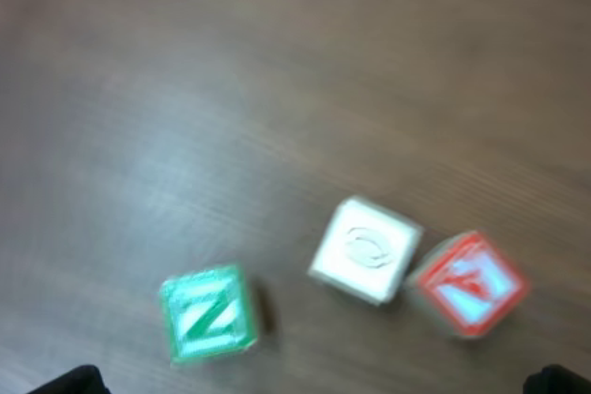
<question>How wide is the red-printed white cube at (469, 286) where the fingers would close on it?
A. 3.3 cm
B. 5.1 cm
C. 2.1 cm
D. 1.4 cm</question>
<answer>A</answer>
